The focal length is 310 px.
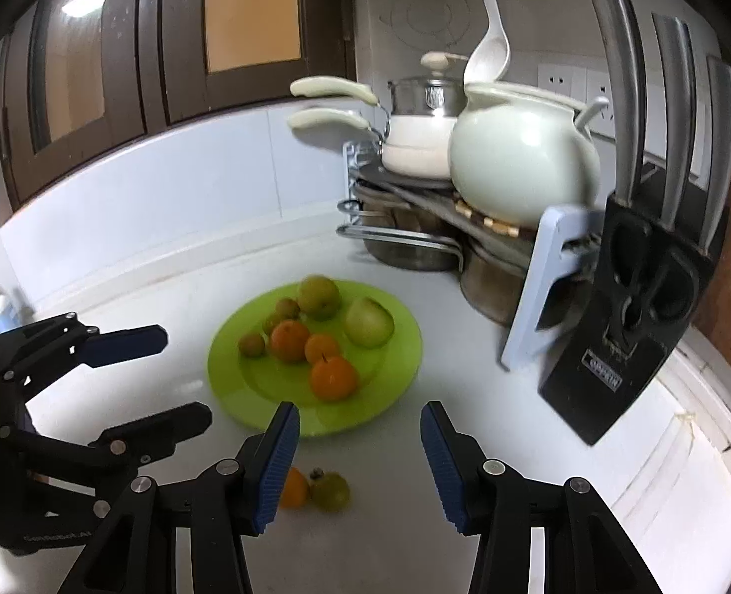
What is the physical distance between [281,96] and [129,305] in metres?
0.46

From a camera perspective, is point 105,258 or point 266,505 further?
point 105,258

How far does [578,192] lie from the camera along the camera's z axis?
19.8cm

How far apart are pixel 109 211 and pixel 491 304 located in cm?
60.2

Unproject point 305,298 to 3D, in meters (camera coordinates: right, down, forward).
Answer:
(-0.066, 0.002, 0.332)

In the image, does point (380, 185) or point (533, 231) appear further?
point (380, 185)

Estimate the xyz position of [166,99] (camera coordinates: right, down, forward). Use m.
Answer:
(-0.345, -0.362, 0.374)

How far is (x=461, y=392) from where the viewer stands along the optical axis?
26.8 cm

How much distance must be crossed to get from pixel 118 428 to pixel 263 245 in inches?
18.53

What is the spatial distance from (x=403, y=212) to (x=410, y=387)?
0.23 m

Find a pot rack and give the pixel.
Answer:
[455, 222]

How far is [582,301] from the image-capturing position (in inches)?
11.97

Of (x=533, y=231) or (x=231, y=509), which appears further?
(x=533, y=231)

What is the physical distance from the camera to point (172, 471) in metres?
0.20

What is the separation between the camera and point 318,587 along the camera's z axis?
0.13 meters

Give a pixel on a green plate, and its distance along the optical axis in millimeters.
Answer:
(391, 392), 250 millimeters

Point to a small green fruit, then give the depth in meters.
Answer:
(331, 491), 0.174 meters

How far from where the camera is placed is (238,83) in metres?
0.42

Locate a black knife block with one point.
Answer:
(635, 302)

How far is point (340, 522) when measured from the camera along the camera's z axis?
6.82 inches

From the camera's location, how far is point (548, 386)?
9.53 inches
